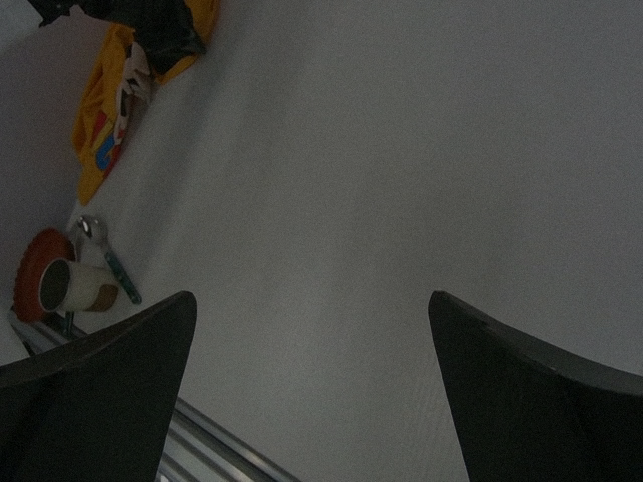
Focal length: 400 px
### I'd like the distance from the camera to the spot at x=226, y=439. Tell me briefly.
The camera is 0.461 metres from the spot at x=226, y=439.

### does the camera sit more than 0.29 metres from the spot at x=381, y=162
Yes

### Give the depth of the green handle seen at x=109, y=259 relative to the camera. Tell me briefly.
Maybe 0.629 metres.

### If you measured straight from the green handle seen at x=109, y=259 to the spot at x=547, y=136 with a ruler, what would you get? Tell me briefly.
It's about 0.625 metres.

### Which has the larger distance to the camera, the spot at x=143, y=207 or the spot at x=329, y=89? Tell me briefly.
Probably the spot at x=143, y=207.

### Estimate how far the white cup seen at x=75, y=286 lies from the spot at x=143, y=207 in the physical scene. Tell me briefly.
Estimated: 0.155 metres.

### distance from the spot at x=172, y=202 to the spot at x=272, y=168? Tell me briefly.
It's about 0.185 metres.

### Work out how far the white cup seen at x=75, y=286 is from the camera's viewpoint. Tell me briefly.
0.545 metres from the camera.

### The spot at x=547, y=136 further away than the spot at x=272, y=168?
No

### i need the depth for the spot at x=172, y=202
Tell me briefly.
That's 0.594 metres.

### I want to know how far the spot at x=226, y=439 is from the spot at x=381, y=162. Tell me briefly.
Approximately 0.368 metres.

